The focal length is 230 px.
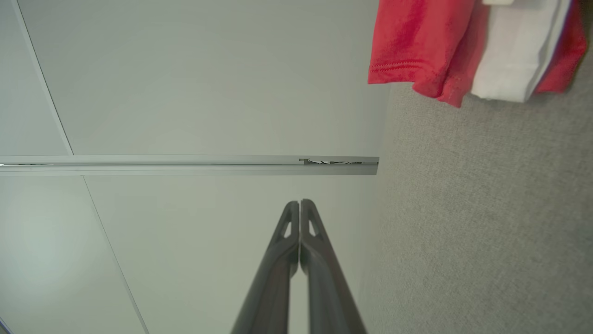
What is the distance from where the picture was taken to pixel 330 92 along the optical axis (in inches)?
25.37

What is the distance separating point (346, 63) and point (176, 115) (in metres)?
0.517

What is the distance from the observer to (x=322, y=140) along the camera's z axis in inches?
27.53

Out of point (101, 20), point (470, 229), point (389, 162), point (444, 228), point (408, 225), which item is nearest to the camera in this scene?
point (470, 229)

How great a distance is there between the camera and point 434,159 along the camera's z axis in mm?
219

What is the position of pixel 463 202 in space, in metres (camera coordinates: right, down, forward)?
(0.133, 0.014, 0.178)

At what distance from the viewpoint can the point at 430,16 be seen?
0.151m

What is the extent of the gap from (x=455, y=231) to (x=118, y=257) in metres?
1.151

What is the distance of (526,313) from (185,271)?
103.4 centimetres

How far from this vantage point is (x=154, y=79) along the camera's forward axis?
0.644 meters

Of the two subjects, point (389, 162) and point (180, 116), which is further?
point (180, 116)

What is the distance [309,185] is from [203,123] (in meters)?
0.385

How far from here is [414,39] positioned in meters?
0.178

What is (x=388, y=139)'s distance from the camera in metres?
0.352

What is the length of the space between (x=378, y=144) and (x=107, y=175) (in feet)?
2.966

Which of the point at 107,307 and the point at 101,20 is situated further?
the point at 107,307

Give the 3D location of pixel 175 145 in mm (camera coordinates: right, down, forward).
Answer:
(-383, -126, 723)

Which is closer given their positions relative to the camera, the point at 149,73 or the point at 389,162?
the point at 389,162

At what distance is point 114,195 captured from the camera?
799 mm

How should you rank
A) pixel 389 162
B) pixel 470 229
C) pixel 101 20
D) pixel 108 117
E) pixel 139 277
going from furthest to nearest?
pixel 139 277, pixel 108 117, pixel 101 20, pixel 389 162, pixel 470 229

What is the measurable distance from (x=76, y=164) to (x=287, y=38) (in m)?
0.812

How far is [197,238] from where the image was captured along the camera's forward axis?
33.91 inches

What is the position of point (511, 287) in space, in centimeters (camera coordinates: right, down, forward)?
(13.3, 6.3, 13.4)
